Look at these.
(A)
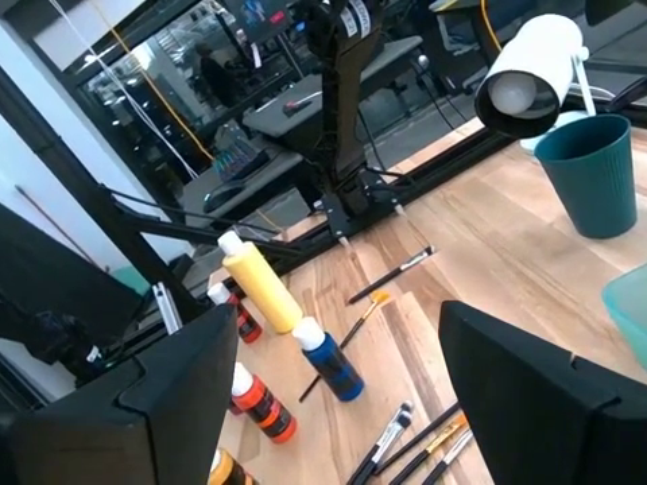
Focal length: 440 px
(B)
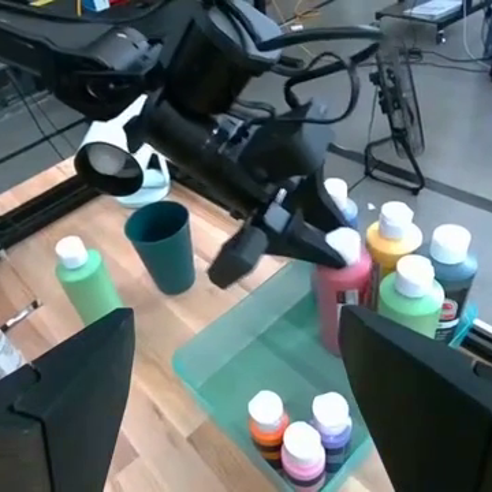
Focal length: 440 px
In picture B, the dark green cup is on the left.
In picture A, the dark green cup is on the right.
